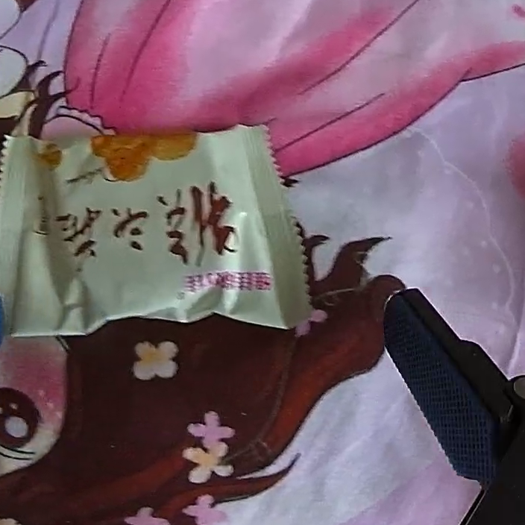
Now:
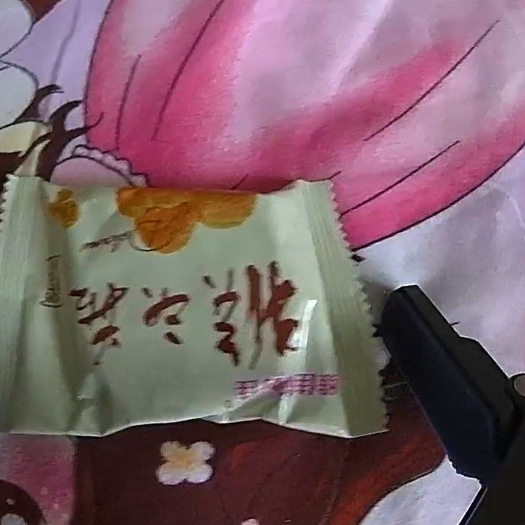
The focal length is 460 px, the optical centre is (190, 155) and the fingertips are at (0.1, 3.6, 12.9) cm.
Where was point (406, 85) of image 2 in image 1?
[336, 49]
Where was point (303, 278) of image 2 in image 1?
[237, 196]
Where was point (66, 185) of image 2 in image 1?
[52, 139]
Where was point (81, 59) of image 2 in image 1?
[61, 39]
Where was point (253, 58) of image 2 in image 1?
[204, 32]
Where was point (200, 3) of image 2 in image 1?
out of view
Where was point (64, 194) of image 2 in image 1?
[50, 146]
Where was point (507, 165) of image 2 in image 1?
[429, 112]
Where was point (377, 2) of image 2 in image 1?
out of view
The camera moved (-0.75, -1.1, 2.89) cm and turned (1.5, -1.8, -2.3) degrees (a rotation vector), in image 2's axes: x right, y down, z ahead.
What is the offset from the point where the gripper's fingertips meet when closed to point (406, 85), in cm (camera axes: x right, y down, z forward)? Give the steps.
In image 1: (336, 49)
Lens distortion: too large to triangulate
Depth by eye ≈ 13.4 cm
Right of the camera ≈ 6.9 cm
Down from the camera ≈ -2.2 cm
From the fingertips = (right, down, depth) - fingertips = (6.9, -2.2, 13.4) - (0.1, 3.6, 12.9) = (6.8, -5.8, 0.5) cm
Between the fingers? no
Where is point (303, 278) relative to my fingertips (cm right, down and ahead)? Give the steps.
In image 1: (237, 196)
Lens distortion: too large to triangulate
Depth by eye ≈ 9.2 cm
Right of the camera ≈ 2.4 cm
Down from the camera ≈ 2.6 cm
From the fingertips = (right, down, depth) - fingertips = (2.4, 2.6, 9.2) - (0.1, 3.6, 12.9) = (2.3, -1.0, -3.7) cm
Between the fingers? no
